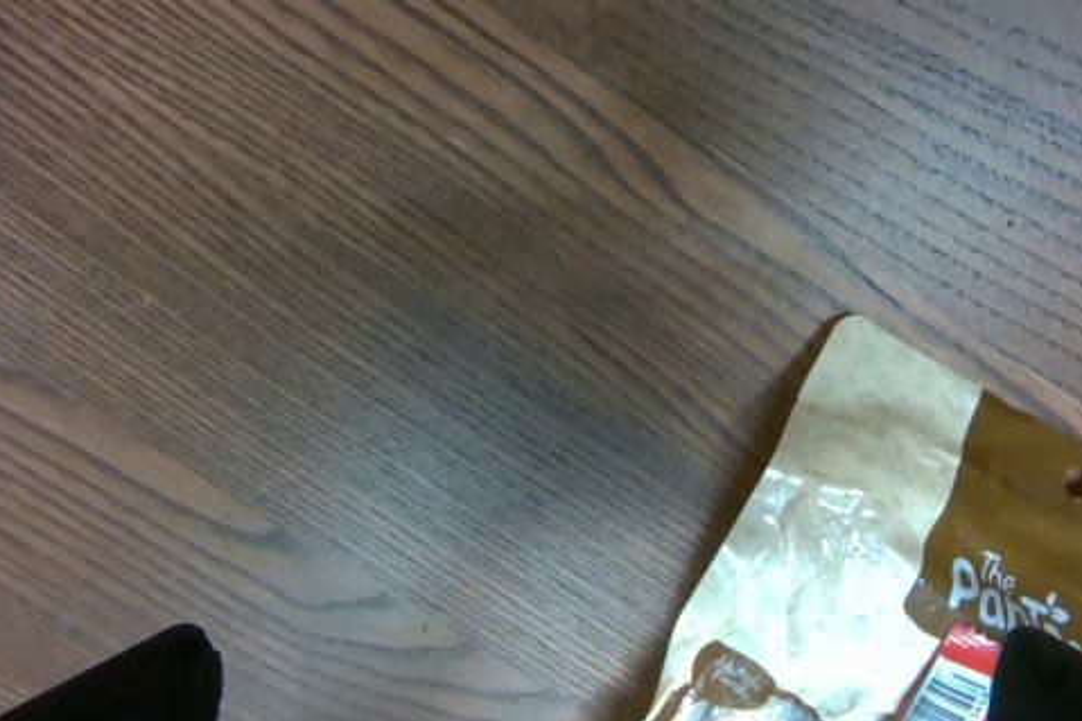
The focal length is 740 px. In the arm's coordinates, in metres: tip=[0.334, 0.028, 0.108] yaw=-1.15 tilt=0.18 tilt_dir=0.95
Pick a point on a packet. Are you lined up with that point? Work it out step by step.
Packet: pixel (936, 516)
Where the gripper would land: (631, 410)
Gap right in the picture ≈ 0.080 m
Gap up in the picture ≈ -0.020 m
Picture right, in the arm's axes = (cos(yaw), sin(yaw)) = (cos(-1.15), sin(-1.15)) = (0.408, -0.913)
Picture up, in the arm's axes = (-sin(yaw), cos(yaw)) = (0.913, 0.408)
Move = gap right × picture right + gap up × picture up = 0.080 × (0.408, -0.913) + (-0.020) × (0.913, 0.408) = (0.014, -0.081) m
Goal = tip + move = (0.334, 0.028) + (0.014, -0.081) = (0.348, -0.053) m
Length of the move = √(0.014² + (-0.081)²) = 0.082 m
Lined up (within 0.02 m)? 0.082 ≥ 0.02, so no
